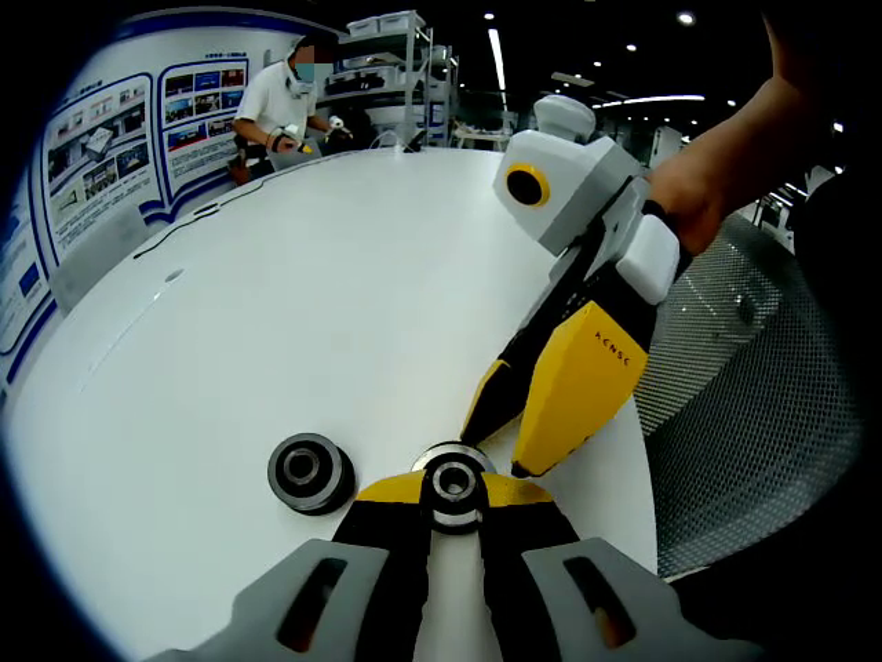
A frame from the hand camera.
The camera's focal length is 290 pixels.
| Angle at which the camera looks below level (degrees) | 41 |
